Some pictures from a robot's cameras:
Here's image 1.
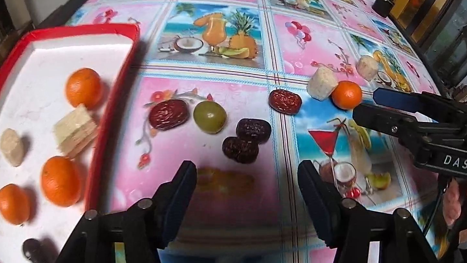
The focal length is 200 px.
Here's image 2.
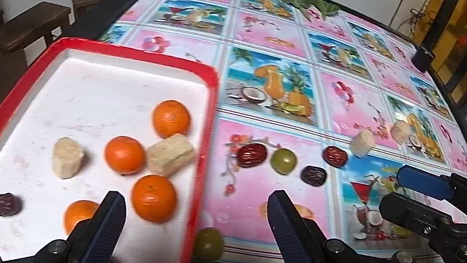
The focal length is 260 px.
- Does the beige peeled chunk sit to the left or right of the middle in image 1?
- right
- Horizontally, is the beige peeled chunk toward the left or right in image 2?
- left
